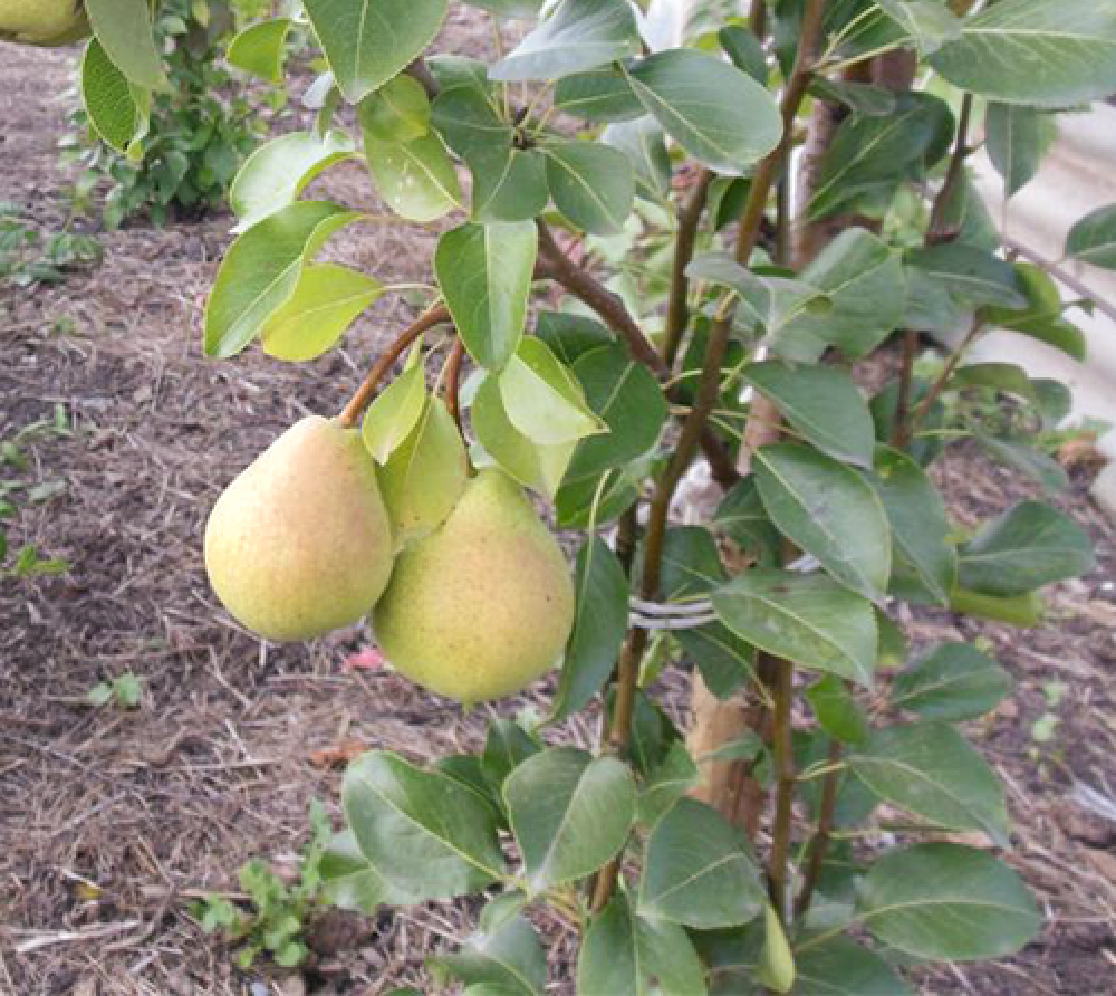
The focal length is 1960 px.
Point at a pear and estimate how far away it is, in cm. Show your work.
Pixel: (478, 597)
Edge pixels: (438, 693), (523, 494)
Size in pixels = sqrt((523 - 438)^2 + (693 - 494)^2) = 216 px
Physical size ≈ 8.5 cm
Depth = focal length * physical size / size in pixels = 1960 * 8.5 / 216 = 77.1 cm
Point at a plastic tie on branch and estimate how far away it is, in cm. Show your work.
Pixel: (693, 608)
Edge pixels: (630, 624), (820, 566)
Size in pixels = sqrt((820 - 630)^2 + (624 - 566)^2) = 199 px
Physical size ≈ 9.0 cm
Depth = focal length * physical size / size in pixels = 1960 * 9.0 / 199 = 88.6 cm
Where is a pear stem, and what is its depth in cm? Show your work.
Pixel: (389, 362)
Edge pixels: (340, 420), (438, 304)
Size in pixels = sqrt((438 - 340)^2 + (420 - 304)^2) = 152 px
Physical size ≈ 6.1 cm
Depth = focal length * physical size / size in pixels = 1960 * 6.1 / 152 = 78.7 cm
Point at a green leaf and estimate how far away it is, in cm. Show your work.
Pixel: (947, 903)
Edge pixels: (862, 889), (1041, 918)
Size in pixels = sqrt((1041 - 862)^2 + (918 - 889)^2) = 181 px
Physical size ≈ 8.4 cm
Depth = focal length * physical size / size in pixels = 1960 * 8.4 / 181 = 91.0 cm
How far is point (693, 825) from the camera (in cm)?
87.3
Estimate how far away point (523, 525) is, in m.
0.787
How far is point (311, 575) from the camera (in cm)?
74.0
